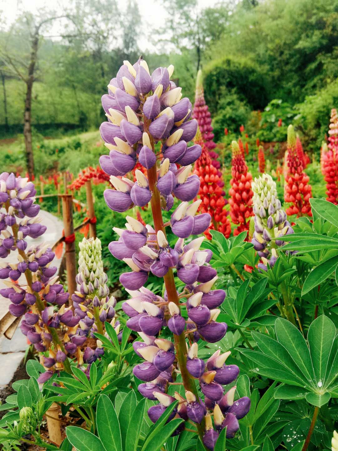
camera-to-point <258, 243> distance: 1.4 meters
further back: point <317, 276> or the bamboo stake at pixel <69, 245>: the bamboo stake at pixel <69, 245>
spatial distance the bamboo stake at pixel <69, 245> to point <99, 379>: 0.8 meters
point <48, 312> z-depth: 1.4 meters
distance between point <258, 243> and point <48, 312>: 0.6 meters
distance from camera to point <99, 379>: 1.2 meters
